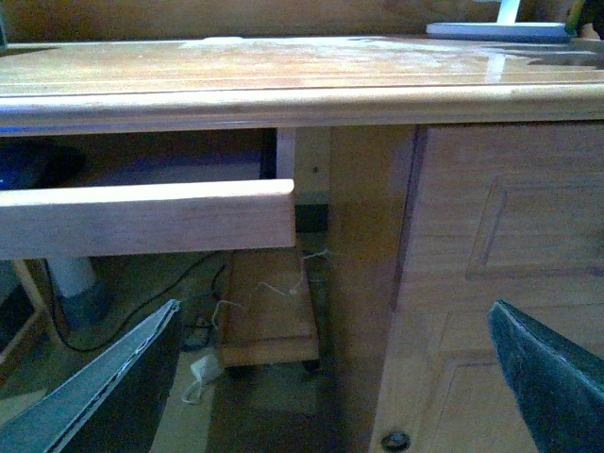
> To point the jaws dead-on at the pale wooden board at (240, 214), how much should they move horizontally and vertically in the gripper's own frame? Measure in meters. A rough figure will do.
0.05 m to the left / 0.05 m down
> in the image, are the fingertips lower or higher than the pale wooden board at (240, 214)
lower
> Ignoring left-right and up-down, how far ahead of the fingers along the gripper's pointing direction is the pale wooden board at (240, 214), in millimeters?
around 149 mm
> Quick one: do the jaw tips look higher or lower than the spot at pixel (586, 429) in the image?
higher
